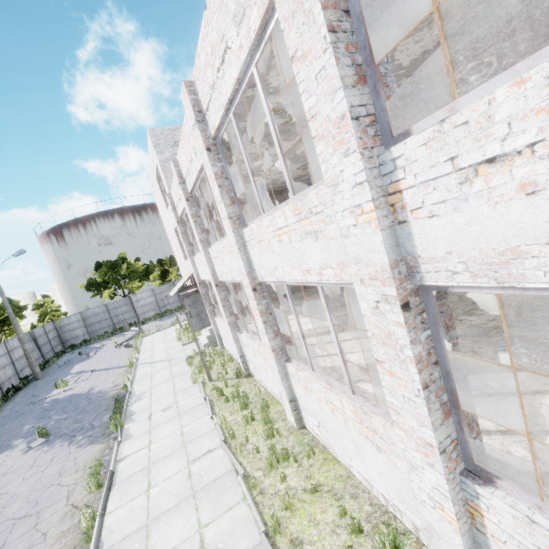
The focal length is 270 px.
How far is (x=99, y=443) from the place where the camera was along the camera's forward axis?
973 cm

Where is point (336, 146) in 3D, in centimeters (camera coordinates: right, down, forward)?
(62, -129, 275)

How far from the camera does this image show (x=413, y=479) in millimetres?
3461

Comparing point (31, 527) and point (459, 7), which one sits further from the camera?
point (31, 527)

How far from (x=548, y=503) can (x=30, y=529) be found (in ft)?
34.0

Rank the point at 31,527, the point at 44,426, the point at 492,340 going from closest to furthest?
1. the point at 492,340
2. the point at 31,527
3. the point at 44,426

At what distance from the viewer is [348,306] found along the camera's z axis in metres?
12.1

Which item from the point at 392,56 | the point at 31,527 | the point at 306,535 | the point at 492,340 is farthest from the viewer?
the point at 31,527

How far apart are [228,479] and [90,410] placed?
32.9 ft

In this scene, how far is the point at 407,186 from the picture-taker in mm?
2443

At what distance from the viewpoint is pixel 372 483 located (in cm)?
491

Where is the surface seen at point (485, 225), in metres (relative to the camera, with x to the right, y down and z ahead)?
(1.53, -0.36, 2.00)

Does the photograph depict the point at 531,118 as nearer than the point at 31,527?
Yes

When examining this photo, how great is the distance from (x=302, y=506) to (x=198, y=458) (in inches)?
134

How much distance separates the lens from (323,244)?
384 centimetres

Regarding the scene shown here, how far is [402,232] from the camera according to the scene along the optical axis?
8.66 ft

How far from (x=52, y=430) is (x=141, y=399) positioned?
392 centimetres

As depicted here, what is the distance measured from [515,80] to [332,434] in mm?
6184

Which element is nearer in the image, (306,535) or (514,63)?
(306,535)

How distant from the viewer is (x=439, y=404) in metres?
2.91

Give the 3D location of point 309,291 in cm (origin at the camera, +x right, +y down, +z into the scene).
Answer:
(222, 107, 1758)

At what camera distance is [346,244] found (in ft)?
10.2

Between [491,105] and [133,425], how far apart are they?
1268 cm
